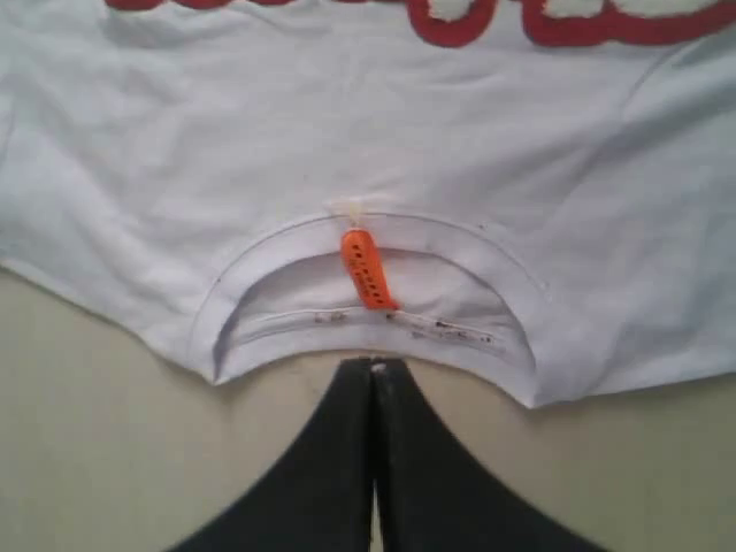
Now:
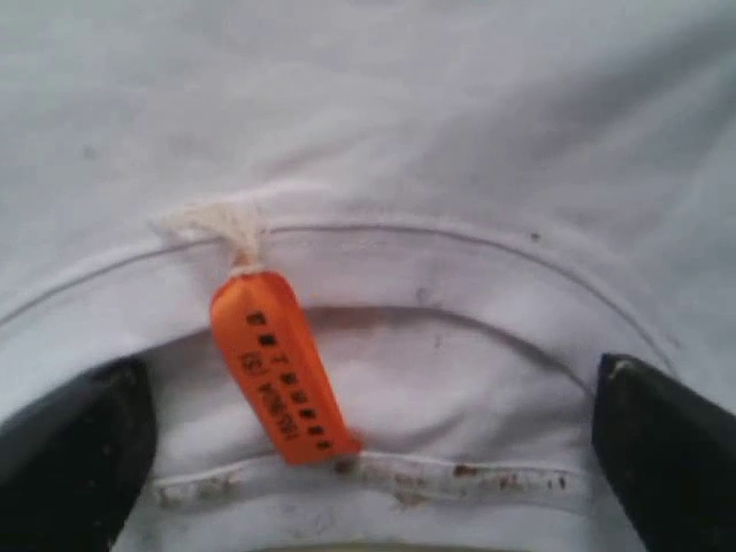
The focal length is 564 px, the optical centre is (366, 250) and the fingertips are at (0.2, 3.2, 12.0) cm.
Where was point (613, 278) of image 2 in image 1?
[516, 250]
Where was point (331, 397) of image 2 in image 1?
[384, 283]
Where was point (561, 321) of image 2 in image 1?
[490, 266]
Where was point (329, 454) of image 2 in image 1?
[382, 306]
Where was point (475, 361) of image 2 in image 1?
[450, 278]
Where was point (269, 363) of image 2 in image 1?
[359, 264]
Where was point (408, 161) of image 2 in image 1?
[428, 188]
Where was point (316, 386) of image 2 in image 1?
[378, 277]
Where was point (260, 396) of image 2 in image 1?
[355, 276]
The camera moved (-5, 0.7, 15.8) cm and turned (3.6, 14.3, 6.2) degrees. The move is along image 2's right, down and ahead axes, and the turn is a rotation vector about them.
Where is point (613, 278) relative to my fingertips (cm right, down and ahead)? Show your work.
Match in image 1: (516, 250)
Lens distortion: small
Corrected for the turn = (516, 250) rotated by (-3.6, -14.3, -6.2) degrees = (373, 277)
Parallax in x = 373 − 613 = -240 px
Pixels from centre = 373 − 366 = 7 px
Depth = (focal length × move right − pixels from centre × move ahead) ÷ parallax = (564 × (-5) − 7 × 15.8) ÷ (-240) = (-2820 − 110.6) ÷ (-240) = -2930.6 ÷ (-240) = 12.2 cm
Right of the camera = (x − centre x) × depth ÷ focal length = (613 − 366) × 12.2 ÷ 564 = 5.3 cm
Down from the camera = (y − centre y) × depth ÷ focal length = (278 − 250) × 12.2 ÷ 564 = 0.6 cm
Offset = (right, down, depth) − fingertips = (5.3, 0.6, 12.2) − (0.2, 3.2, 12.0) = (5.1, -2.6, 0.2) cm
Would the fingertips close on that exact spot? no
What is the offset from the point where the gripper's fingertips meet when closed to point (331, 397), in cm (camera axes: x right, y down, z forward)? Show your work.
Match in image 1: (384, 283)
Lens distortion: small
Corrected for the turn = (384, 283) rotated by (-3.6, -14.3, -6.2) degrees = (247, 326)
Parallax in x = 247 − 331 = -84 px
Pixels from centre = 247 − 366 = -119 px
Depth = (focal length × move right − pixels from centre × move ahead) ÷ parallax = (564 × (-5) − (-119) × 15.8) ÷ (-84) = (-2820 − (-1880.2)) ÷ (-84) = -939.8 ÷ (-84) = 11.2 cm
Right of the camera = (x − centre x) × depth ÷ focal length = (331 − 366) × 11.2 ÷ 564 = -0.7 cm
Down from the camera = (y − centre y) × depth ÷ focal length = (397 − 250) × 11.2 ÷ 564 = 2.9 cm
Offset = (right, down, depth) − fingertips = (-0.7, 2.9, 11.2) − (0.2, 3.2, 12.0) = (-0.9, -0.3, -0.8) cm
Would the fingertips close on that exact spot? yes
